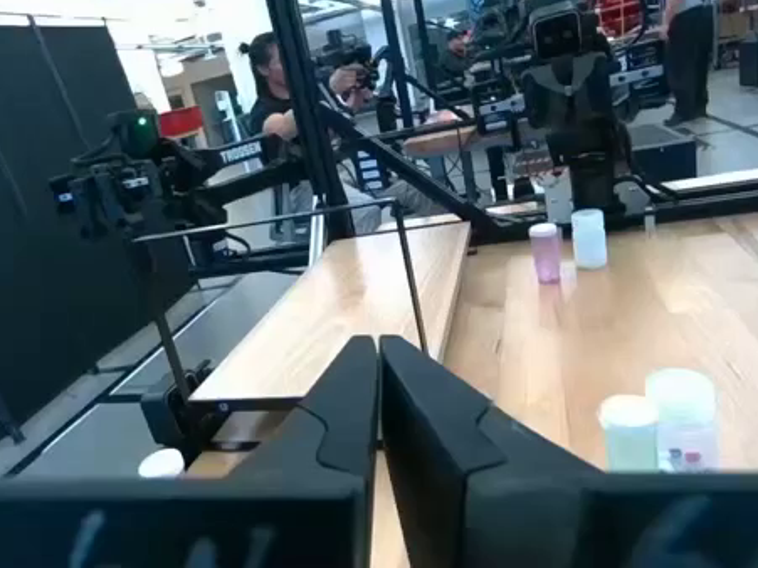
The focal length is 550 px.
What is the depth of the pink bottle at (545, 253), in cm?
61.5
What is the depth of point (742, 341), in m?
0.414
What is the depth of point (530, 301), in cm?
56.6
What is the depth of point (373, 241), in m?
0.753
